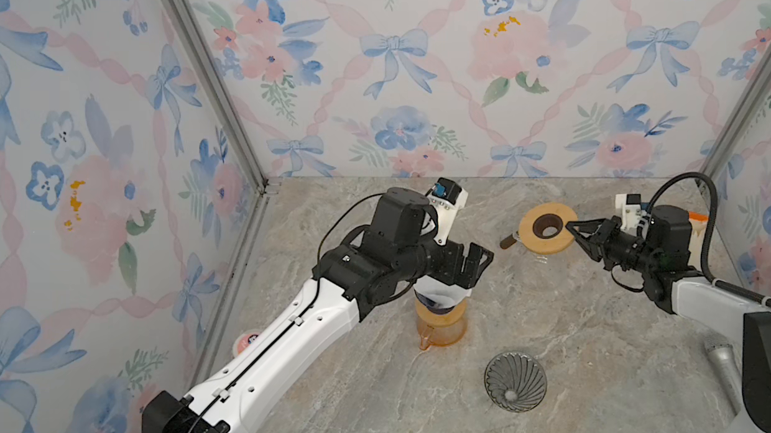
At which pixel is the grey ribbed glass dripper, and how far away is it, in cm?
(515, 381), 85.8 cm
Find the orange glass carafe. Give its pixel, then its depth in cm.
(437, 325), 87.0 cm
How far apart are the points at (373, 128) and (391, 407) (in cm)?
64.7
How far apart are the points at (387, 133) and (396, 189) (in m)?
0.590
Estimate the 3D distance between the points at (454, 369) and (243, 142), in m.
0.746
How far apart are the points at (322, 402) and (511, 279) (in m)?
0.463
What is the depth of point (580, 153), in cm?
120.5
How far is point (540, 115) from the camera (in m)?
1.119
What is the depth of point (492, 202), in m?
1.193
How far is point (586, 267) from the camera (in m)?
1.064
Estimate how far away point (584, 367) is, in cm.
91.4
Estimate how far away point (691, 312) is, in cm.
68.3
